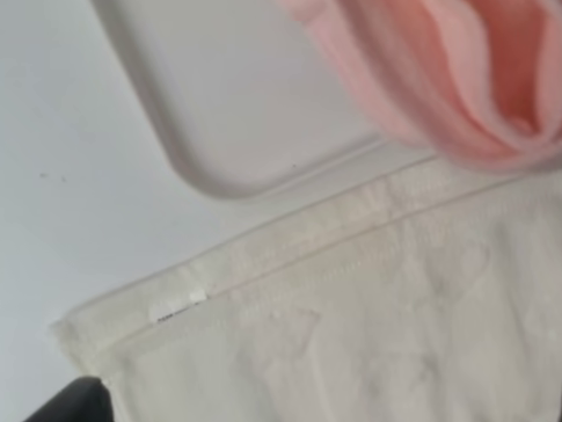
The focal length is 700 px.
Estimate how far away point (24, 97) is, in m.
0.33
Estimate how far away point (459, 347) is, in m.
0.35
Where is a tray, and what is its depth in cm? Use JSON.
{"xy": [250, 115], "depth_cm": 33.6}
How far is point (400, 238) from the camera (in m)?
0.35
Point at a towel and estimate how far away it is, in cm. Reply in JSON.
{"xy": [374, 349], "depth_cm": 34.8}
